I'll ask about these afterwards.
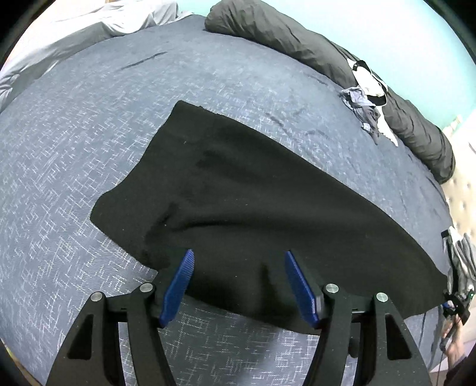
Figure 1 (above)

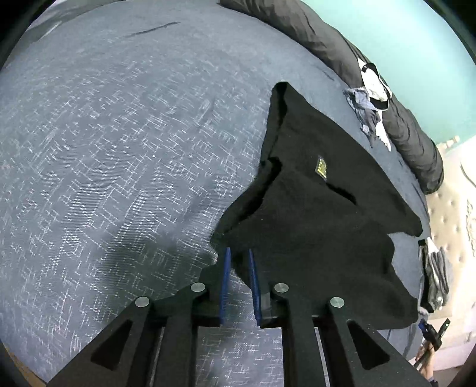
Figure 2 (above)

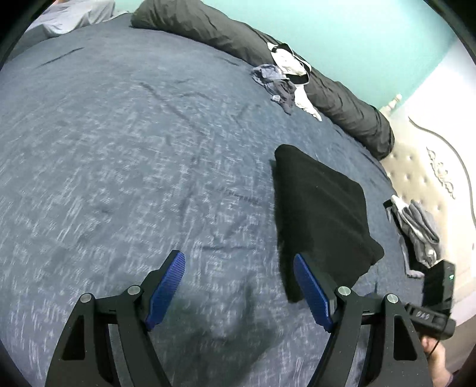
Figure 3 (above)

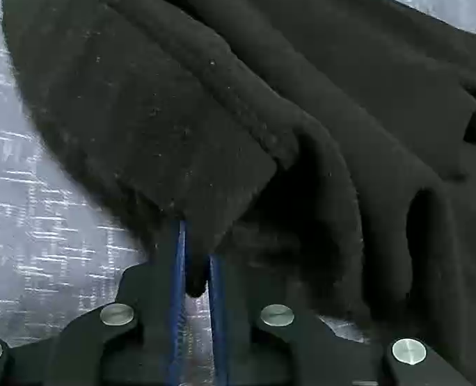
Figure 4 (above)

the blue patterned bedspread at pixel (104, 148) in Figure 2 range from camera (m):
0.137
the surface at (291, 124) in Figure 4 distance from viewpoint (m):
0.138
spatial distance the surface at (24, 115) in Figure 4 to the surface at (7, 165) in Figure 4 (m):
0.027
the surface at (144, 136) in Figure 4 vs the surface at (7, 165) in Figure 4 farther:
surface at (7, 165) in Figure 4
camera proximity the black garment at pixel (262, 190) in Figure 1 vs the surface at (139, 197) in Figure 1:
surface at (139, 197) in Figure 1
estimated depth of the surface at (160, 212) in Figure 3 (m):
0.173
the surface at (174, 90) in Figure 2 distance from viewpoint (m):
0.195
